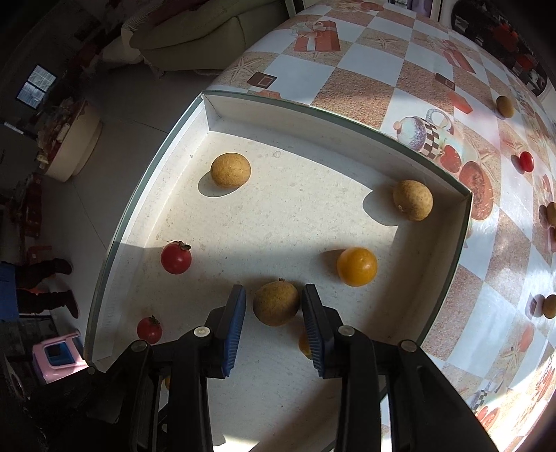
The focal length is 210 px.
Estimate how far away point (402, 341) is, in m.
0.064
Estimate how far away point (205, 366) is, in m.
0.062
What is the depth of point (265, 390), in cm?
12.3
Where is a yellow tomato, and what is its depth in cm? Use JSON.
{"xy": [357, 266], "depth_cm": 10.6}
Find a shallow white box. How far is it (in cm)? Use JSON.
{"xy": [212, 115], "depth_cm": 16.3}
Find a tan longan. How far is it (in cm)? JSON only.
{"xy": [276, 303], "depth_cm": 11.0}
